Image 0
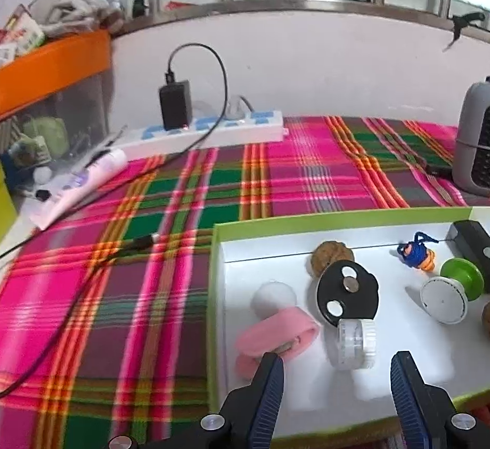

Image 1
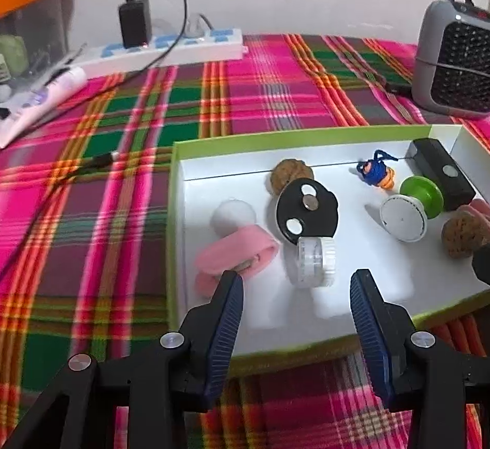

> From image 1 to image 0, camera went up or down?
up
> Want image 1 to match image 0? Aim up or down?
up
